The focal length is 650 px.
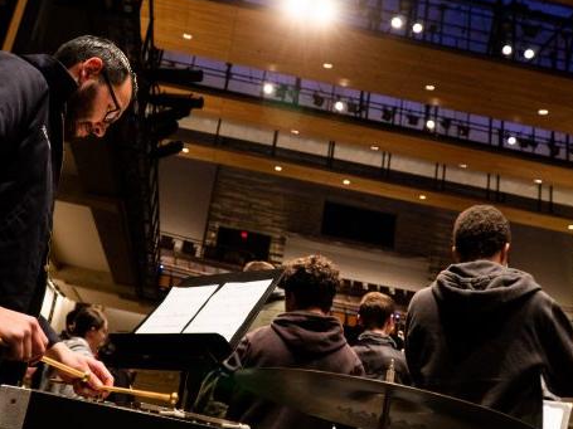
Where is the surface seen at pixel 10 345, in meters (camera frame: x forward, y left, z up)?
(1.22, 0.52, -0.25)

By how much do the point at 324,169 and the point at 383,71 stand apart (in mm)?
4598

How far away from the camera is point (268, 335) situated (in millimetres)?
2977

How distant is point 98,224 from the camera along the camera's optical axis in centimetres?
948

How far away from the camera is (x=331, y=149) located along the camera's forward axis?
16.3 m

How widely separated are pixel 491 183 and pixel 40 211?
1729 centimetres

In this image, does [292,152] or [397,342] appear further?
[292,152]

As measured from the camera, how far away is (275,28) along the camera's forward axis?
9848 mm

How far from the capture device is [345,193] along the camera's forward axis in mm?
17356

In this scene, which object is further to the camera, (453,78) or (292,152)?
(292,152)

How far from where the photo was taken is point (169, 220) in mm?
16348

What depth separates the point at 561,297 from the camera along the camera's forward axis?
1719 cm

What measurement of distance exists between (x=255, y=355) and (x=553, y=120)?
32.3 ft

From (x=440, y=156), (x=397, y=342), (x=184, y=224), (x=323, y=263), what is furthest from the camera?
(x=184, y=224)

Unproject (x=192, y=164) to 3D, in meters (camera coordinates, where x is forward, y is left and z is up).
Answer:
(16.91, 2.46, 1.31)

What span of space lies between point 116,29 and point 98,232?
4063 millimetres

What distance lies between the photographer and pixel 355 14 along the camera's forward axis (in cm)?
1091

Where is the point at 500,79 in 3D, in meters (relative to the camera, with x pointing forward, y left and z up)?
(10.13, -3.32, 2.09)

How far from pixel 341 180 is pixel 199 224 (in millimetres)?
3875

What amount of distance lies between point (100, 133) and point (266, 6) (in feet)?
26.0

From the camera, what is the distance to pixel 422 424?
1.69 meters

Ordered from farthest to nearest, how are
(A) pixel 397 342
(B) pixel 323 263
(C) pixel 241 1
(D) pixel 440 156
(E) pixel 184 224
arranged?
(E) pixel 184 224, (D) pixel 440 156, (C) pixel 241 1, (A) pixel 397 342, (B) pixel 323 263

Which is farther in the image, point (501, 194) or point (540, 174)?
point (501, 194)
